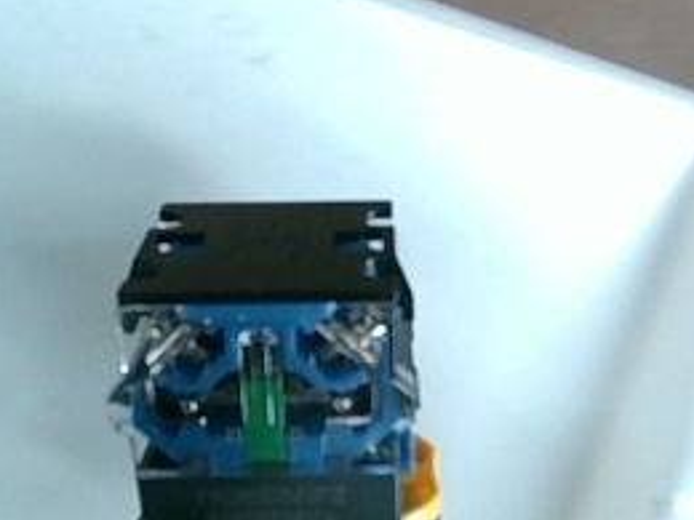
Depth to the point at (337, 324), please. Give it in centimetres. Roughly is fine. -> Around 13 cm.
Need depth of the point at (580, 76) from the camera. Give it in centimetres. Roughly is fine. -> 25 cm from the camera.
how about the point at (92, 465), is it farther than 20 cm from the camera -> yes
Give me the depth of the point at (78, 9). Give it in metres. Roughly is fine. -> It's about 0.25 m away.
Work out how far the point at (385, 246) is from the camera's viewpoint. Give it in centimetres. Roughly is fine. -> Looks like 14 cm.
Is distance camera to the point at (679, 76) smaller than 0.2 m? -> no
